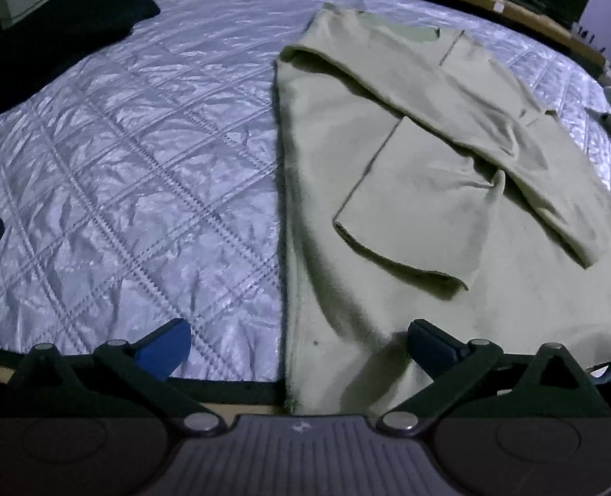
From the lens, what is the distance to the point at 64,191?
186mm

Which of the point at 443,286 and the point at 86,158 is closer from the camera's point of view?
the point at 443,286

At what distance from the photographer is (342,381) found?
0.142 metres

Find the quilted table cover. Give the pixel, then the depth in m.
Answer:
[129, 172], 0.200 m

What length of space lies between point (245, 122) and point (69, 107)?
18.0cm

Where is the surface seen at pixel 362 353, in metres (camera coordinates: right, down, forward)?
(0.026, 0.049, 0.148)

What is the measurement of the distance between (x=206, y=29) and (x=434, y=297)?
388 mm

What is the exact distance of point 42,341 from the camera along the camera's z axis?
0.134 meters

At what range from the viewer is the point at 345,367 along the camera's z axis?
0.145 meters

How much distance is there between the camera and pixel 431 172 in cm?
21.6

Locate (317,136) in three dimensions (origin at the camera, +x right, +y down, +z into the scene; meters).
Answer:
(0.008, -0.078, 0.229)

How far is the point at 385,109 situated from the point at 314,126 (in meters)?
0.065

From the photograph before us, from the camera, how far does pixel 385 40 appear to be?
32.0cm

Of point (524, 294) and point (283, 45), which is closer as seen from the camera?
point (524, 294)

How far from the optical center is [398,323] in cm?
15.7

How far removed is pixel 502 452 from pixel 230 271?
149 millimetres

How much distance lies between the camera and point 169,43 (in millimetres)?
313

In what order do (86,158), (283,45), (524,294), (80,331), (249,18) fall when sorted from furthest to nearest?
(249,18), (283,45), (86,158), (524,294), (80,331)

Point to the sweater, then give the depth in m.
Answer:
(415, 190), 0.208 m
